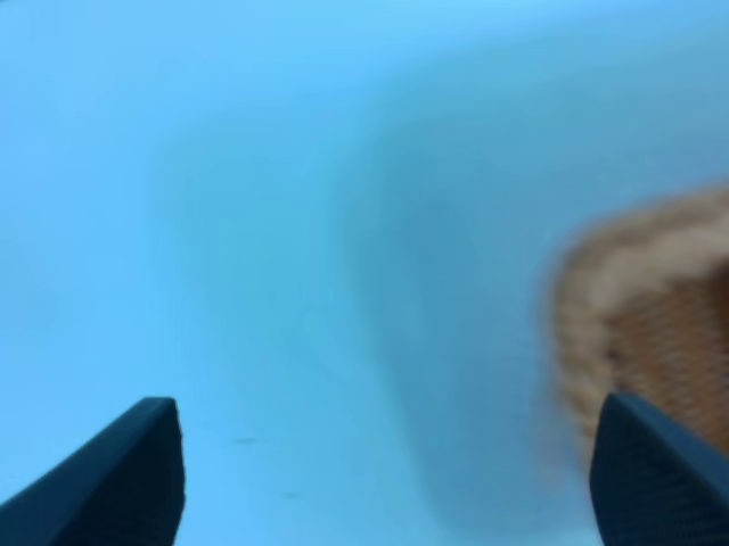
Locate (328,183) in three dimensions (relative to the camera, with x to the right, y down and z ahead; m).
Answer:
(-0.020, -0.044, 0.323)

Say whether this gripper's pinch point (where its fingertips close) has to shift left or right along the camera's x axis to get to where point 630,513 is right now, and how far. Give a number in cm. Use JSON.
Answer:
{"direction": "right", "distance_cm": 3.7}

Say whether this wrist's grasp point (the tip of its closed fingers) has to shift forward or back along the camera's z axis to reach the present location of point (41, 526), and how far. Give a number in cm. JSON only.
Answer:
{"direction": "back", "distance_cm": 4.2}

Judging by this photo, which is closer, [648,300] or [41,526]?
[41,526]

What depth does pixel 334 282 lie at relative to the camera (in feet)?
1.069

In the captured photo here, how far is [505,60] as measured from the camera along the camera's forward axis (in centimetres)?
32.1

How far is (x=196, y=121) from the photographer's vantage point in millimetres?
318

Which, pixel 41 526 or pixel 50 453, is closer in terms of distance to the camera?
pixel 41 526

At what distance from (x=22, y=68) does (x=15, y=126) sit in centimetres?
2.6

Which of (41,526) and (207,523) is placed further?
(207,523)

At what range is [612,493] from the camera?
0.116 meters

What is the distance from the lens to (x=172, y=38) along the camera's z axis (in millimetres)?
315

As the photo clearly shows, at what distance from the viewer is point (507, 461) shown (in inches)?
13.12

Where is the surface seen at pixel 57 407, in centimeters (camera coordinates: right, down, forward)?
(-14.6, 6.1, 32.5)

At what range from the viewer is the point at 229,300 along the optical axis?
325 mm

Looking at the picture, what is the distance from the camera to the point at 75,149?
31.7 cm

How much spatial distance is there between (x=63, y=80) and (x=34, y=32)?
0.080 feet

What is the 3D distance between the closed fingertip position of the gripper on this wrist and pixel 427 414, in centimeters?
21.2

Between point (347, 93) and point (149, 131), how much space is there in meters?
0.092

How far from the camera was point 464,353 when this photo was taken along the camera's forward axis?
33.0cm

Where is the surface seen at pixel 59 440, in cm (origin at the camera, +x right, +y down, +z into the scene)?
(-14.5, 7.7, 32.6)

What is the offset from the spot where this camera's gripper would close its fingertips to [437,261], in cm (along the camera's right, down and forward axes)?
(2.9, -3.8, 20.3)

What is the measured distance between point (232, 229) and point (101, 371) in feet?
0.296

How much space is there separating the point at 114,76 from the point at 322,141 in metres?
0.098

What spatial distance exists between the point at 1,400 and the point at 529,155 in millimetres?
271
